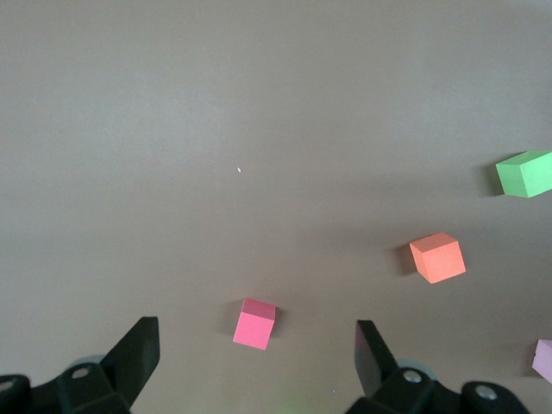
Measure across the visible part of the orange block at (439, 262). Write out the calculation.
True span ≈ 7.9 cm
Edge pixels: (431, 235), (445, 279)
Apparent span = √((445 − 431)² + (279 − 235)²) = 46 px
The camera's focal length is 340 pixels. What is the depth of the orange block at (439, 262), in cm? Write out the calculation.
Distance = focal length × true span ÷ apparent span = 340 × 7.9 ÷ 46 = 58.4 cm
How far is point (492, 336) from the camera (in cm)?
64.8
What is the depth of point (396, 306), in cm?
63.6
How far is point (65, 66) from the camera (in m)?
0.555
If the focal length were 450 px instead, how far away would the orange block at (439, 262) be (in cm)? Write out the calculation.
Distance = focal length × true span ÷ apparent span = 450 × 7.9 ÷ 46 = 77.3 cm
